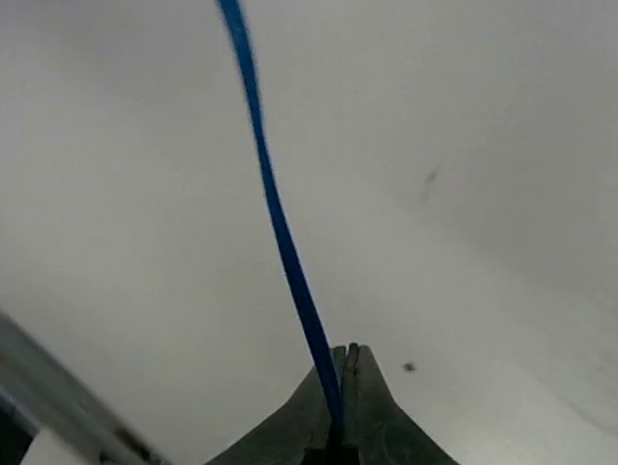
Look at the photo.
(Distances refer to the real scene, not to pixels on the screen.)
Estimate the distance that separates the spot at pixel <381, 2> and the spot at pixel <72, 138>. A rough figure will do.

~178 millimeters

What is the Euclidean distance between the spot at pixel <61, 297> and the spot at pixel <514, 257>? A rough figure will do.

~241 millimeters

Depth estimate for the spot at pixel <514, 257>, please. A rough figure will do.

~250 millimeters

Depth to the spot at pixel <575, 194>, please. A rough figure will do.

~240 millimeters

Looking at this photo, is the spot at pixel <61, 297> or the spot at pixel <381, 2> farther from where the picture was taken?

The spot at pixel <61, 297>

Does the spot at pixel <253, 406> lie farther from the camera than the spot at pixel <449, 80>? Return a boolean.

True

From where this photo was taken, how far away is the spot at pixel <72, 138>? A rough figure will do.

~348 millimeters

